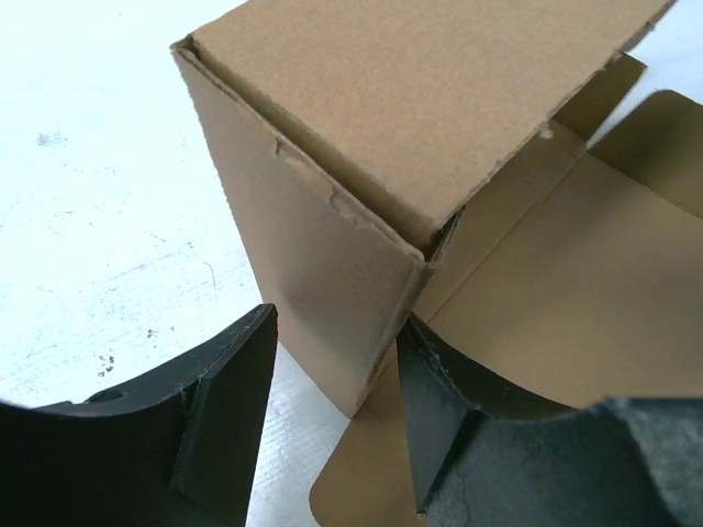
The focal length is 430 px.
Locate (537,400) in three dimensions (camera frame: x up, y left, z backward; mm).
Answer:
(-23, -33, -74)

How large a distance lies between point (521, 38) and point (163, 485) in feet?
0.340

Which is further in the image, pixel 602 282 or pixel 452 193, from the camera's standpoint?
pixel 602 282

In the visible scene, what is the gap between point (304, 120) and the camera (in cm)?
7.6

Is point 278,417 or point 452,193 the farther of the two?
point 278,417

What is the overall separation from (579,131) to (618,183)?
4.7cm

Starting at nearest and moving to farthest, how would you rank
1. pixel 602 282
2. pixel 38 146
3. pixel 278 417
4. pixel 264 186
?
pixel 264 186 < pixel 278 417 < pixel 602 282 < pixel 38 146

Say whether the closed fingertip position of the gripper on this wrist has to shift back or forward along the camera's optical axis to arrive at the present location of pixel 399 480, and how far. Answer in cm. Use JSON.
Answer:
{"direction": "forward", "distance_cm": 5.5}

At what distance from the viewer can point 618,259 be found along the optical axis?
26.2 cm

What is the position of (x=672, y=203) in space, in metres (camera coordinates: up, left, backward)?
(0.043, -0.214, -0.282)

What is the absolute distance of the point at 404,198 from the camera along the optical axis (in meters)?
0.070

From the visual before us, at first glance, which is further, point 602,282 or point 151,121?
point 151,121

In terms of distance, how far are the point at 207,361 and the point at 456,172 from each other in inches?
2.54

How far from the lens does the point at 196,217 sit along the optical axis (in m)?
0.270

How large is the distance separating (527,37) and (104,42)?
1.208 feet

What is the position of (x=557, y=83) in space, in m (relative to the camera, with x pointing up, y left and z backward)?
(0.035, -0.039, -0.081)

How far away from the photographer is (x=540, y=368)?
9.05 inches

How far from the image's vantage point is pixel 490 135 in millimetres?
75

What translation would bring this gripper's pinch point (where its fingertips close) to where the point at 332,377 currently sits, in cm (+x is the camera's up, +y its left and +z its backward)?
(-2.9, 0.2, -3.3)

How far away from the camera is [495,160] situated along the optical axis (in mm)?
73

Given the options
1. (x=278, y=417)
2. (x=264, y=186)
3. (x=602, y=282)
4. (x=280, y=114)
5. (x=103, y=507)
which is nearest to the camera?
(x=103, y=507)

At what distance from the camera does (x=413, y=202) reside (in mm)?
69

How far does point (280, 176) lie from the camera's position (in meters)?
0.088

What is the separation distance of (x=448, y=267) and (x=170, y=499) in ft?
0.685

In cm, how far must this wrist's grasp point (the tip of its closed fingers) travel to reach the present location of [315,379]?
8.0

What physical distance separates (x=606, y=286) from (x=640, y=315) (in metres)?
0.024

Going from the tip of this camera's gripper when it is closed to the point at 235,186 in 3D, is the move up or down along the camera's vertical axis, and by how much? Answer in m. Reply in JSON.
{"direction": "up", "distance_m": 0.039}
